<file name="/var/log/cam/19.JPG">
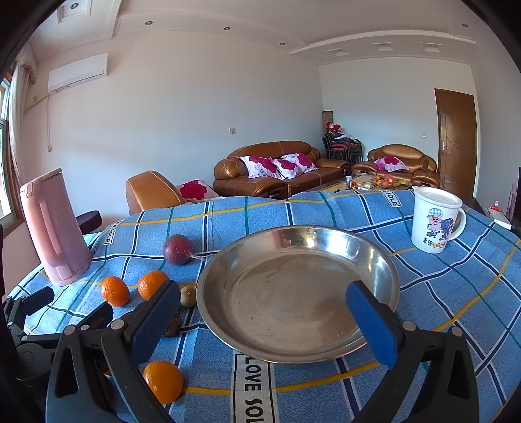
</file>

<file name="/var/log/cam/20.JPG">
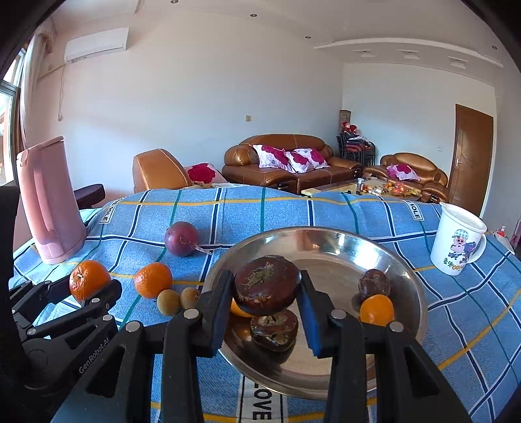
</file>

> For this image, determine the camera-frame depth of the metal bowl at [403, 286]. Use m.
0.18
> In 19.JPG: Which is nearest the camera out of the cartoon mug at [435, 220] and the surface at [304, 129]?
cartoon mug at [435, 220]
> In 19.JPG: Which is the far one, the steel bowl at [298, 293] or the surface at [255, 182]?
surface at [255, 182]
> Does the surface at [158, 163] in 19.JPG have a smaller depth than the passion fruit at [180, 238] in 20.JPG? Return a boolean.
false
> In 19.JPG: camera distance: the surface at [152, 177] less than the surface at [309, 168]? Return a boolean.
true
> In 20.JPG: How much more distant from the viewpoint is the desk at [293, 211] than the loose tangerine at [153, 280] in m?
0.13
